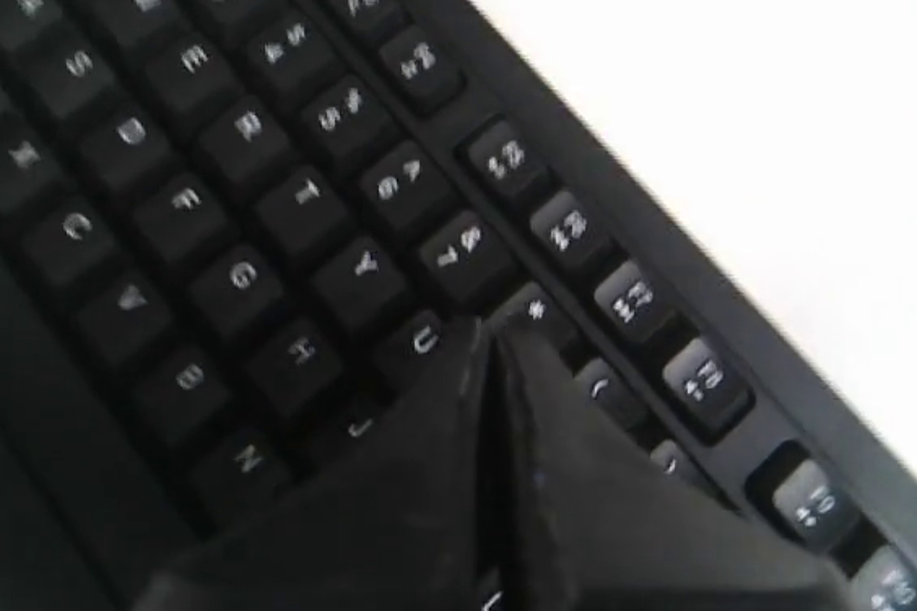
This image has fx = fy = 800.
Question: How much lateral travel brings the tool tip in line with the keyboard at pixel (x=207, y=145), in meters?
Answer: 0.056 m left, approximately.

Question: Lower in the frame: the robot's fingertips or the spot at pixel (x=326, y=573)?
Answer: The spot at pixel (x=326, y=573) is lower in the frame.

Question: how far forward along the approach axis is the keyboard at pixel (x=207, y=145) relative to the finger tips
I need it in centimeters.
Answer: Roughly 5.5 cm ahead of the tips.

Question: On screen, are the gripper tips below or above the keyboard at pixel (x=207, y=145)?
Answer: In the picture, the gripper tips are below the keyboard at pixel (x=207, y=145).

